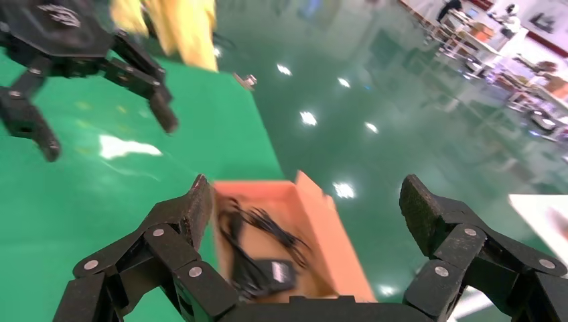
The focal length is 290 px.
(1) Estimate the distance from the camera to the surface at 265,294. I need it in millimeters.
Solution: That's 466mm.
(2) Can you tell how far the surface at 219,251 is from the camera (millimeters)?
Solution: 504mm.
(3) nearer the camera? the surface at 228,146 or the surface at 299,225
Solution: Looks like the surface at 299,225.
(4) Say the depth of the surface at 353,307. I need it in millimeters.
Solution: That's 71mm.
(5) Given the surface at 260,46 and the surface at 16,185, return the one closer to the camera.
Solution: Pretty sure it's the surface at 16,185.
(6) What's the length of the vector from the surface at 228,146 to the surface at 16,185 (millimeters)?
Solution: Estimated: 383mm.
